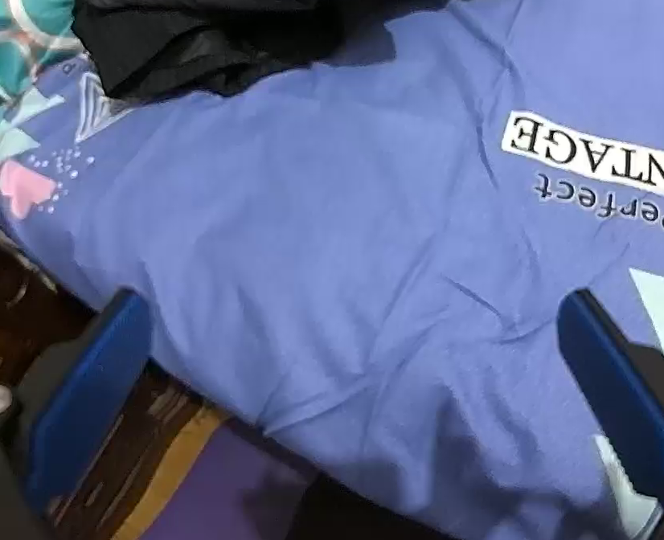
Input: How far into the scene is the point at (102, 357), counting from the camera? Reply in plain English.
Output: 9.3 centimeters.
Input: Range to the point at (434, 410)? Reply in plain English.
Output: Roughly 24.1 centimeters.
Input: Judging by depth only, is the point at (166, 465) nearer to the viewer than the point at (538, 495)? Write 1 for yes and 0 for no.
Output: 0
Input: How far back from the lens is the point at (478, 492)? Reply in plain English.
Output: Close to 23.3 centimeters.
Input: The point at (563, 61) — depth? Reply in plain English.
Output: Its depth is about 33.5 centimeters.
